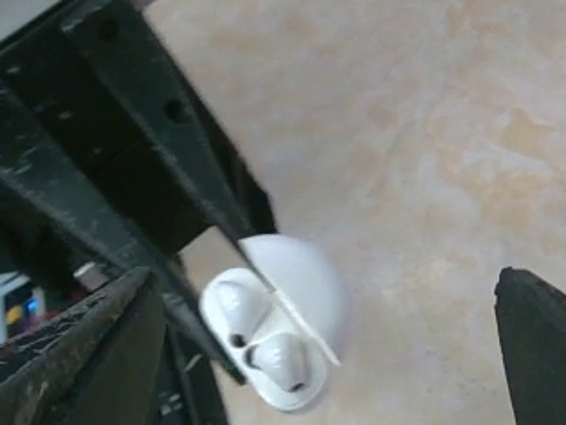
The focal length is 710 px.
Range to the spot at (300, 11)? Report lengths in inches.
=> 22.3
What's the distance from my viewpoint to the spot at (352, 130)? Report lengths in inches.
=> 19.4
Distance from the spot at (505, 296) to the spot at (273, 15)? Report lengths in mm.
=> 475
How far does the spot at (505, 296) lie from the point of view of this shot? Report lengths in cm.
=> 13.9
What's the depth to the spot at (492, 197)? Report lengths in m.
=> 0.425
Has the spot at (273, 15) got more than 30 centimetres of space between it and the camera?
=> yes
